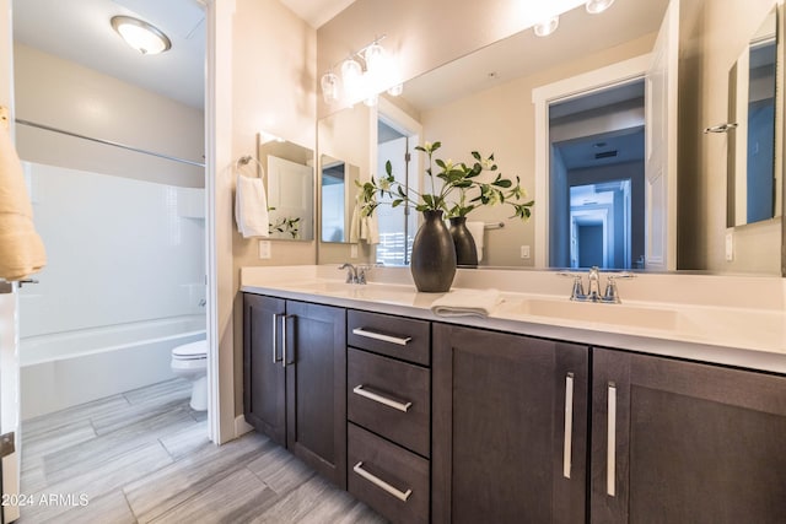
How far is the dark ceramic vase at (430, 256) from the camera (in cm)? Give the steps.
Opposite edges: (433, 210), (433, 293)
Real size ≈ 35.0 cm
Size in the image = 293 − 210 = 83 px
Focal length ≈ 290 px
Distance from the camera = focal length × real size / size in the image = 290 × 35.0 / 83 = 122.3 cm
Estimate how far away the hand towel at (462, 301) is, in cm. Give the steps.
Opposite edges: (433, 302), (500, 303)
Real size ≈ 19.4 cm
Size in the image = √((500 − 433)² + (303 − 302)²) = 67 px
Distance from the camera = focal length × real size / size in the image = 290 × 19.4 / 67 = 84.0 cm
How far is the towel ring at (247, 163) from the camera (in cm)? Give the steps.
Opposite edges: (236, 165), (264, 172)
Real size ≈ 16.2 cm
Size in the image = √((264 − 236)² + (172 − 165)²) = 29 px
Distance from the camera = focal length × real size / size in the image = 290 × 16.2 / 29 = 162.0 cm
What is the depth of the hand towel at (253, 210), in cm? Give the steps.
Opposite edges: (249, 176), (253, 237)
Real size ≈ 32.7 cm
Size in the image = √((253 − 249)² + (237 − 176)²) = 61 px
Distance from the camera = focal length × real size / size in the image = 290 × 32.7 / 61 = 155.5 cm
